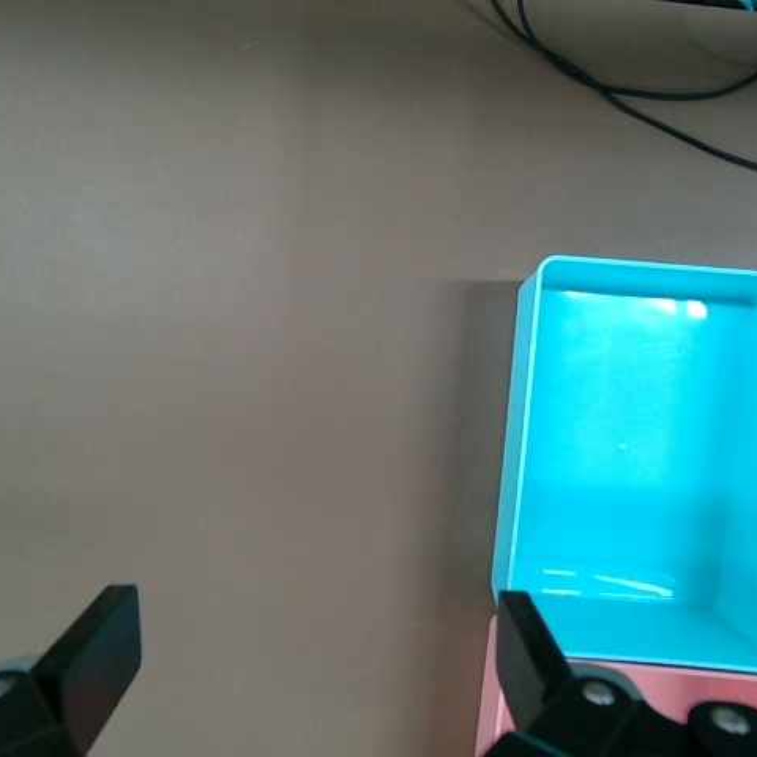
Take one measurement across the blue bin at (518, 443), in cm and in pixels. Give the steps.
Real size ~ 32.0 cm
Edge pixels: (648, 663), (684, 265)
Size in the image = sqrt((684 - 648)**2 + (663 - 265)**2) = 400 px
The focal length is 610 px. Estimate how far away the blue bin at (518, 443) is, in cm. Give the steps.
Distance = focal length * real size / size in the image = 610 * 32.0 / 400 = 48.8 cm
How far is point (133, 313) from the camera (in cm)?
57.8
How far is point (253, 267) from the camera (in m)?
0.57
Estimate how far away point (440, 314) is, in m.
0.57
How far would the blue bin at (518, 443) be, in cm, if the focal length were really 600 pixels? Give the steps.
Distance = focal length * real size / size in the image = 600 * 32.0 / 400 = 48.0 cm
